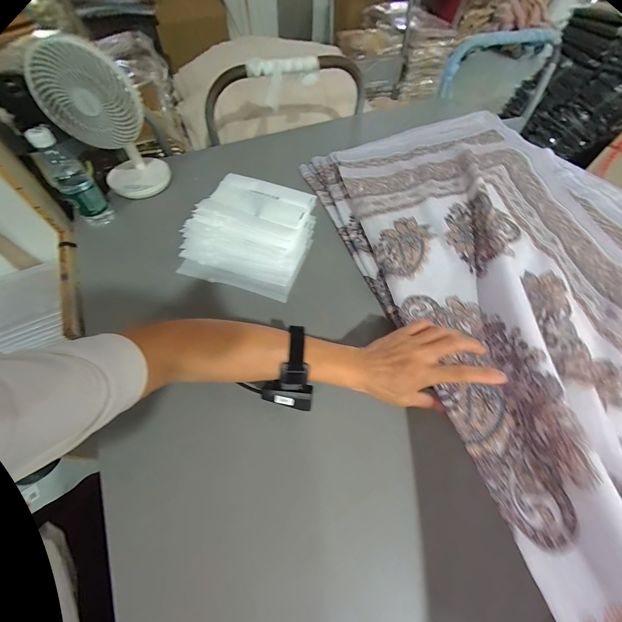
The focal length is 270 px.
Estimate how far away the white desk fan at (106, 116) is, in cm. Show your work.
Edge pixels: (37, 38), (168, 185)
Real size ~ 39.3 cm
Apparent size = sqrt((168 - 37)**2 + (185 - 38)**2) = 197 px
Depth = focal length * real size / apparent size = 270 * 39.3 / 197 = 53.9 cm
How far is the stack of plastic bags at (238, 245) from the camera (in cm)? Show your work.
Edge pixels: (187, 219), (307, 252)
Real size ~ 26.5 cm
Apparent size = sqrt((307 - 187)**2 + (252 - 219)**2) = 124 px
Depth = focal length * real size / apparent size = 270 * 26.5 / 124 = 57.7 cm
